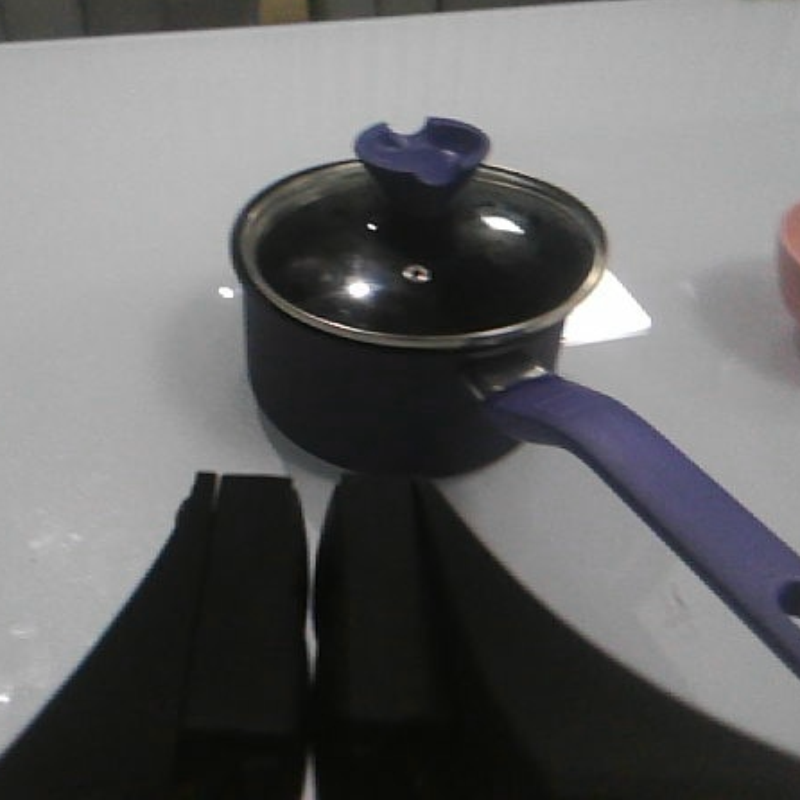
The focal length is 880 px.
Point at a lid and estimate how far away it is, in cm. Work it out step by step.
Pixel: (402, 248)
Edge pixels: (234, 233), (601, 233)
Size in the image = 601 - 234 = 367 px
Actual size ≈ 17.7 cm
Depth = focal length · actual size / size in the image = 880 · 17.7 / 367 = 42.4 cm
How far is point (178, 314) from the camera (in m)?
0.513
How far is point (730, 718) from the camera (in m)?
0.330
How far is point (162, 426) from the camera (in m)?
0.443
